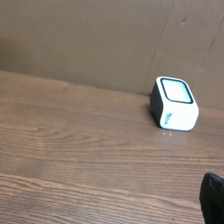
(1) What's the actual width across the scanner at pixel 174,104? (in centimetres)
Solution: 11.4 cm
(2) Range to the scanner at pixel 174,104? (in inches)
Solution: 18.2 in
